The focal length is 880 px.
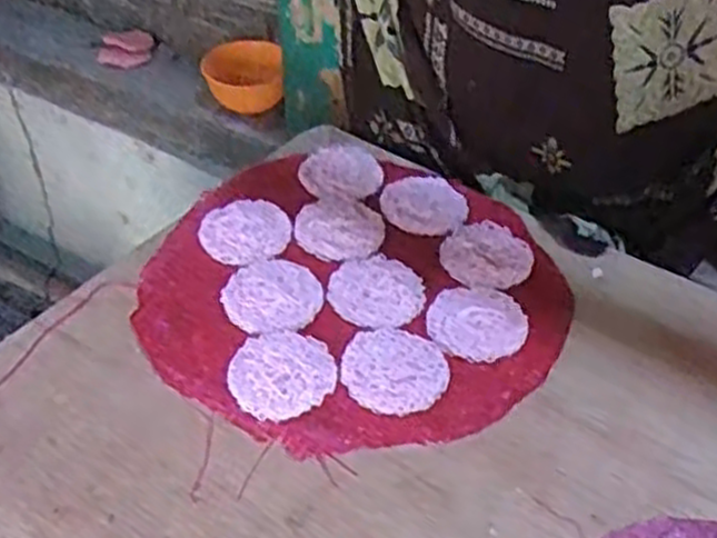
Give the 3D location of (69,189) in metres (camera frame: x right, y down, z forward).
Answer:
(-0.447, -0.123, 1.377)

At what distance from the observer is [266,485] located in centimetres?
58.7

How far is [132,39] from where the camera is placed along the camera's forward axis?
4.002 feet

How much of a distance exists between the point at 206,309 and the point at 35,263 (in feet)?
3.211

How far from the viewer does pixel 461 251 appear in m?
0.760

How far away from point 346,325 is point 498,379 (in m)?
0.125

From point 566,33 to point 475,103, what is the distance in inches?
5.31

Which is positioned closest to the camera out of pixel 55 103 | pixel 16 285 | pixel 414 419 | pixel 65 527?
pixel 65 527

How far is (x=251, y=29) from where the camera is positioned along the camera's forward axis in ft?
3.836

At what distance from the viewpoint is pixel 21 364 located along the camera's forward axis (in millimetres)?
660

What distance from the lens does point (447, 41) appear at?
32.07 inches

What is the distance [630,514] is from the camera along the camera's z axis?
0.582 m

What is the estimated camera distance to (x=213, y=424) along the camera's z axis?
61.1cm

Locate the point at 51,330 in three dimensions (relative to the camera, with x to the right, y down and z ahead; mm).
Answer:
(-236, 48, 686)

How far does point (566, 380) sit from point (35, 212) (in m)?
1.073

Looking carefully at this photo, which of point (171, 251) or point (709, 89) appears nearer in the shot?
point (709, 89)

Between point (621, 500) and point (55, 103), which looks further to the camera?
point (55, 103)

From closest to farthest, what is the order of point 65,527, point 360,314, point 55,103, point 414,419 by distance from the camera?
point 65,527 → point 414,419 → point 360,314 → point 55,103

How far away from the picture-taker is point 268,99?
1.113 metres

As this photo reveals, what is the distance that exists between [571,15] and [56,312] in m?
0.483

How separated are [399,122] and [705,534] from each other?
47.9 centimetres

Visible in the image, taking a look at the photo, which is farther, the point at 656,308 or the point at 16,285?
the point at 16,285

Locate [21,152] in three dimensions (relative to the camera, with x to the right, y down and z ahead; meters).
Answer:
(-0.528, -0.182, 1.398)
